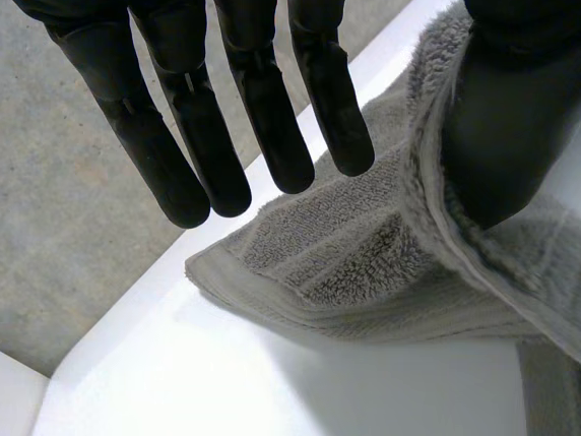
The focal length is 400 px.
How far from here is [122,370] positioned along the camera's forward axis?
1.275ft

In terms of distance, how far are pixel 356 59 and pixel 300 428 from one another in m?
0.605

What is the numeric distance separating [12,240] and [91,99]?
0.216 meters

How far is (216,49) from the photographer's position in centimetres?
59.0

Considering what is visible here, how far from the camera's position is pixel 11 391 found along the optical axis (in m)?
0.490

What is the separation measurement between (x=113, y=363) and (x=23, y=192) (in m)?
0.273

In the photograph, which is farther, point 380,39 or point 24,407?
point 380,39

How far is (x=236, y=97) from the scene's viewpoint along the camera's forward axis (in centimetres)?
61.1

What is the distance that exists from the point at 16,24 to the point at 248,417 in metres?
0.544

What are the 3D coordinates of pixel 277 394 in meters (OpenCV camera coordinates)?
(-0.007, 0.099, 0.221)

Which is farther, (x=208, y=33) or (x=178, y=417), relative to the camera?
(x=208, y=33)

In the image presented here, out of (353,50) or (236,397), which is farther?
(353,50)

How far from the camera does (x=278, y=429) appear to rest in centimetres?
20.3

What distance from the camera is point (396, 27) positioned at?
0.624 meters

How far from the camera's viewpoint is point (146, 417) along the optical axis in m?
0.297

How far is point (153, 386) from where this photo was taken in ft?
1.053

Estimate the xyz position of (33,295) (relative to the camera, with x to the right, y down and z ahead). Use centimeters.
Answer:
(-35.7, 10.7, 55.8)

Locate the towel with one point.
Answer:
[364,275]
